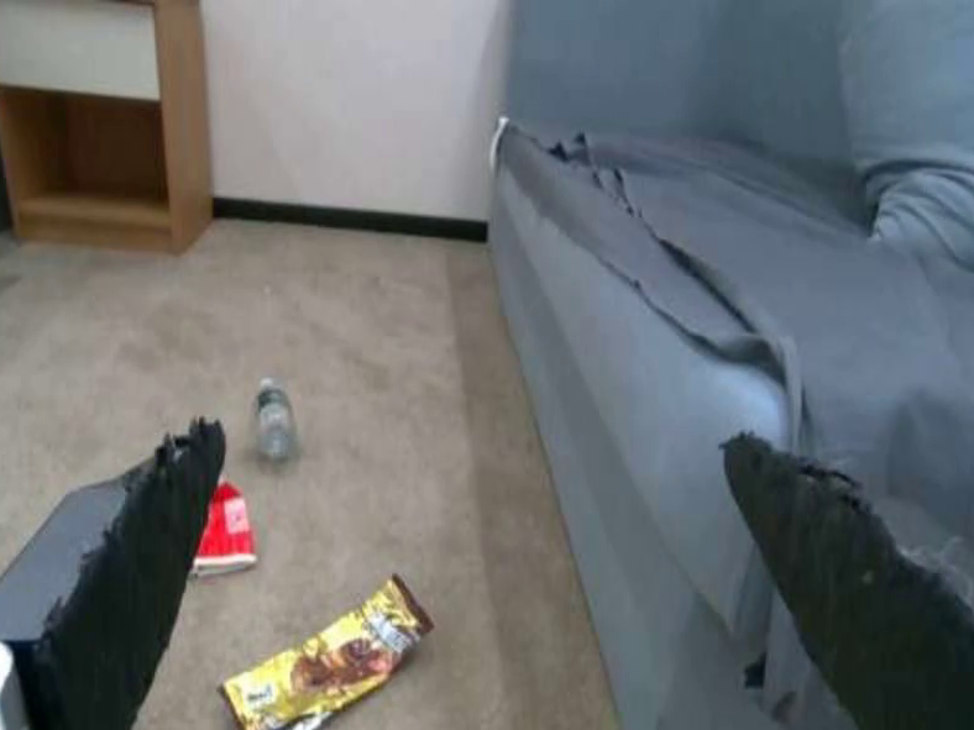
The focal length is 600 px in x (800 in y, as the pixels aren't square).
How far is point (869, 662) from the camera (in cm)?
8.5
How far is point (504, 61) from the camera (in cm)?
157.4
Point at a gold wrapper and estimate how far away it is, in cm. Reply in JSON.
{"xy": [312, 681], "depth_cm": 57.2}
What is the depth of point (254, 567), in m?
0.700
